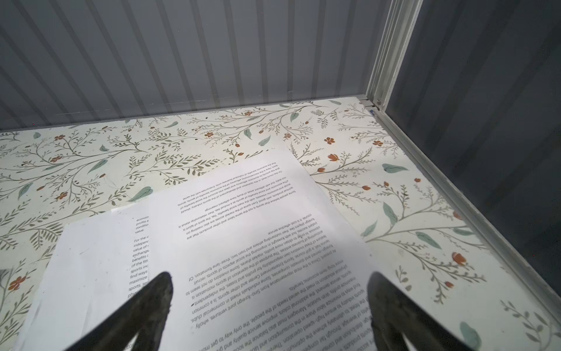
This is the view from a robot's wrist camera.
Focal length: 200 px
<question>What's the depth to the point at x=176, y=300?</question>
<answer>17.8 centimeters</answer>
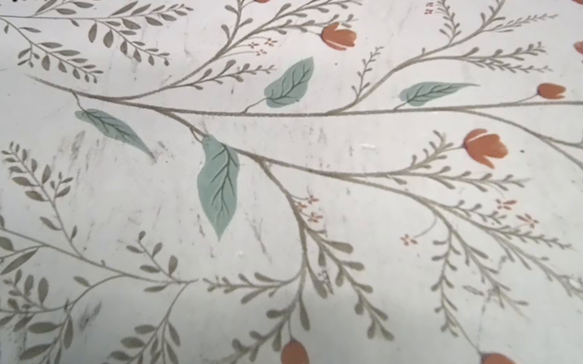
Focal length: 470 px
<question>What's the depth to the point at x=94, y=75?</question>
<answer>19.2 centimeters</answer>
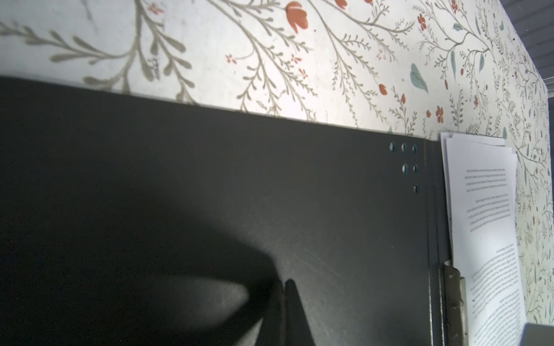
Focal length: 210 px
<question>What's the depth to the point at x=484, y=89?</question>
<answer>26.7 centimeters</answer>
